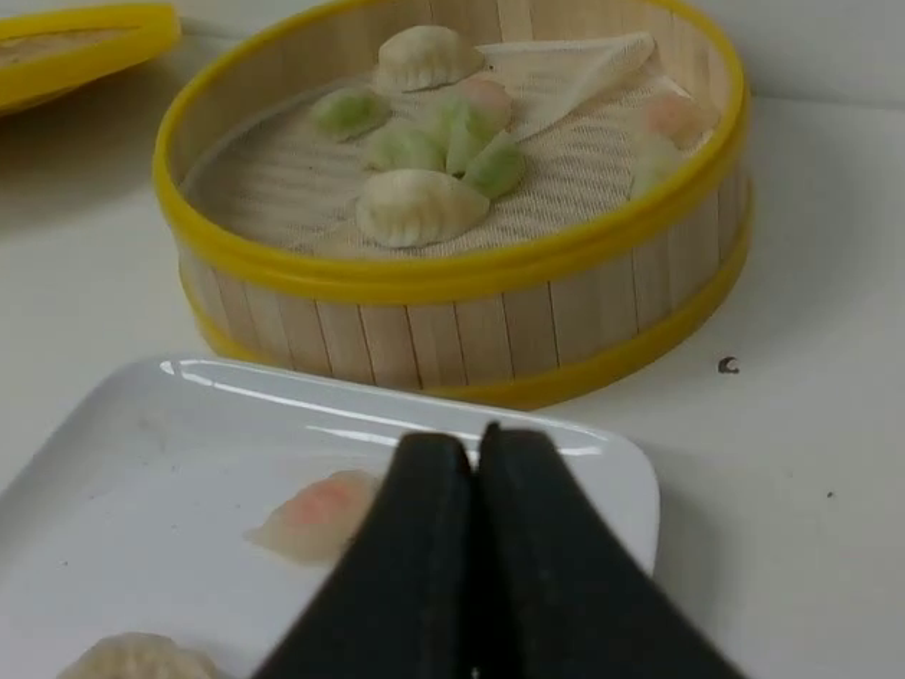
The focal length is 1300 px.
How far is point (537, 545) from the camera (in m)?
0.092
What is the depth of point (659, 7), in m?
0.627
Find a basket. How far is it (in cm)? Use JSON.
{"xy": [507, 327], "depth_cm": 49.4}
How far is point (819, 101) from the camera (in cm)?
66.3
